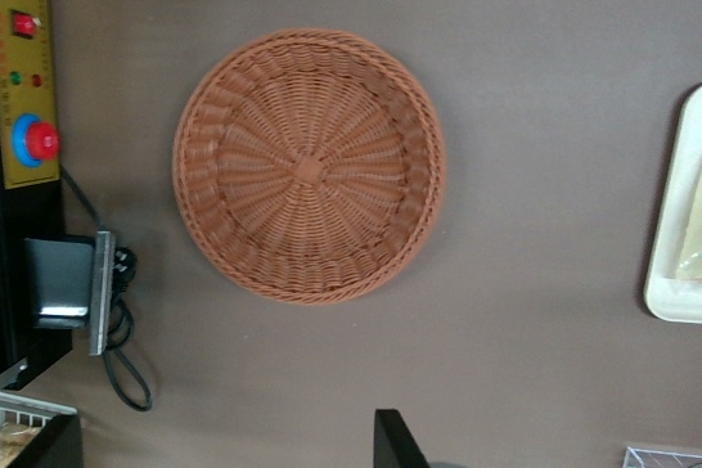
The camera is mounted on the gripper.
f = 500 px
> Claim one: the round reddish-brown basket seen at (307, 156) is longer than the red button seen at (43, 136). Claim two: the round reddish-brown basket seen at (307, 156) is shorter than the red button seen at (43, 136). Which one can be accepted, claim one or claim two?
claim one
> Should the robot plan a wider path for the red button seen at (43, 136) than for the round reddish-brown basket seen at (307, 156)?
no
